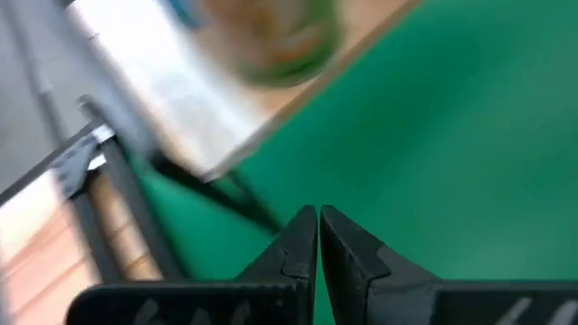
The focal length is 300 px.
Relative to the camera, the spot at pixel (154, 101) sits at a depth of 16.6cm.
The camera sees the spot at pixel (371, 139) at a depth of 28.4cm.
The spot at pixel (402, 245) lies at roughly 24.6cm from the camera.
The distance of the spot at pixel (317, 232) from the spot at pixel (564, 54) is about 32.0cm.
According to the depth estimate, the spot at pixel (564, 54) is 26.7cm from the camera.
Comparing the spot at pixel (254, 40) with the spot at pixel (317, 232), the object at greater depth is the spot at pixel (254, 40).
